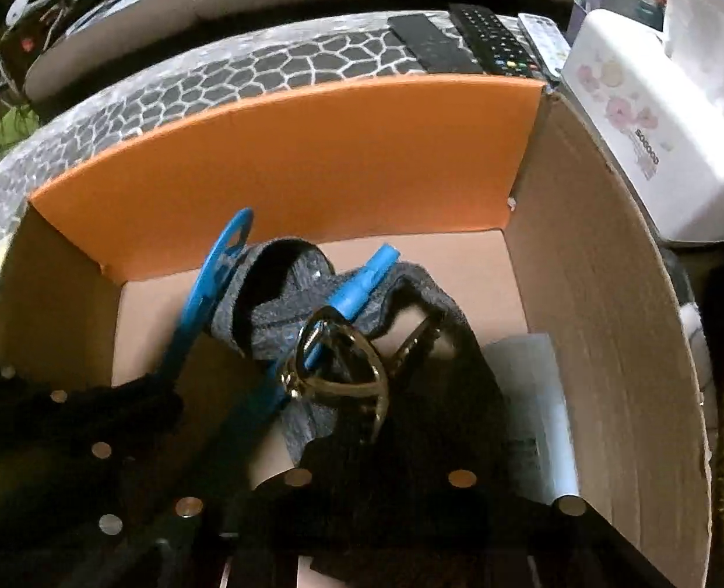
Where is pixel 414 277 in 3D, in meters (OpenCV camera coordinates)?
(0.022, -0.007, 0.149)

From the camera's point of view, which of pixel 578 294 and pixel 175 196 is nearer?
pixel 578 294

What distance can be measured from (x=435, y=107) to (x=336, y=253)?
8.8 cm

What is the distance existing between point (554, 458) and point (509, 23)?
0.41 m

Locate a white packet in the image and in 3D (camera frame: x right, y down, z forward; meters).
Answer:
(538,412), at (0.064, 0.043, 0.115)

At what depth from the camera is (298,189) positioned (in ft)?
0.47

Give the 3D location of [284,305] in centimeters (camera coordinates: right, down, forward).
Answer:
(-3.3, 0.5, 15.2)

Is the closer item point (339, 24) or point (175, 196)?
point (175, 196)

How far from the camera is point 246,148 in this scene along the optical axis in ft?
0.40

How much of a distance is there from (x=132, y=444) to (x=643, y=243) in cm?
17.3

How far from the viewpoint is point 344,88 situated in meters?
0.11

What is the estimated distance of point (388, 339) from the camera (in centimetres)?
16.5

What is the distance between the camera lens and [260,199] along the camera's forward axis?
14.7 centimetres

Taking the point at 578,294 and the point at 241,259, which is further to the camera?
the point at 241,259

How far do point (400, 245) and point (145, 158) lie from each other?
126 millimetres

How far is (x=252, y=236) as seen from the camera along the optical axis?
168 mm

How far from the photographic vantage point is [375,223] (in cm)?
17.0

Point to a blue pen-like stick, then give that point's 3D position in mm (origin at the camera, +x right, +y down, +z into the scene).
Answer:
(369, 278), at (3, -7, 155)

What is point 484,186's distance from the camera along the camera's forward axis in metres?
0.15

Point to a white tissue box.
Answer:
(672,144)
